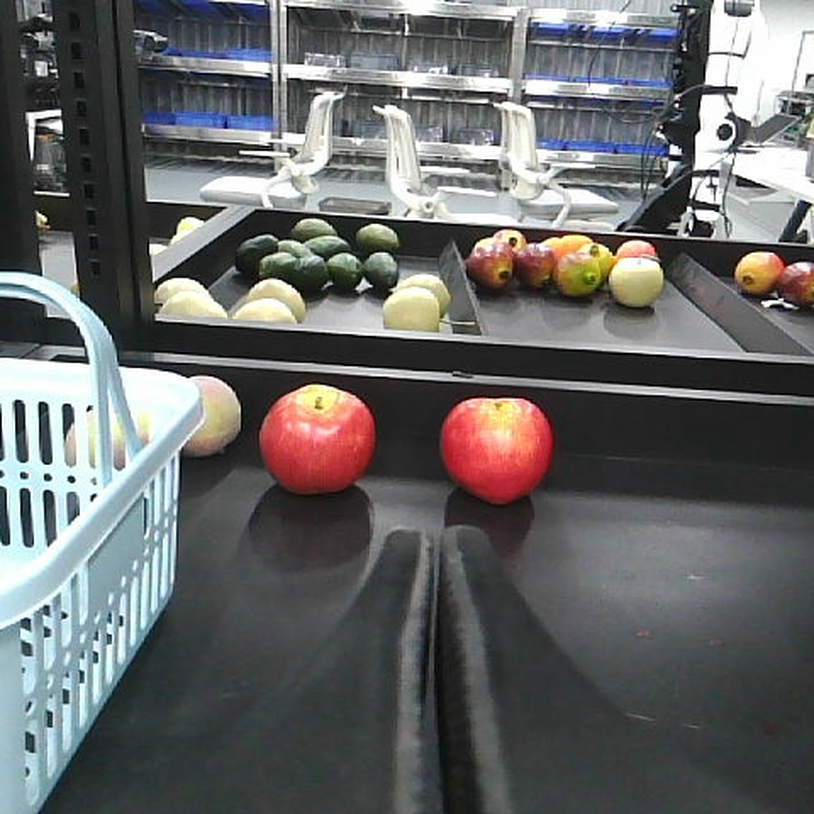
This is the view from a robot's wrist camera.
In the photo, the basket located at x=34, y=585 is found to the left of the gripper.
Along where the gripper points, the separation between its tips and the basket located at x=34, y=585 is 18.6 cm.
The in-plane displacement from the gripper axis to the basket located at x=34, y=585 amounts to 15.7 cm left and 12.5 cm down.
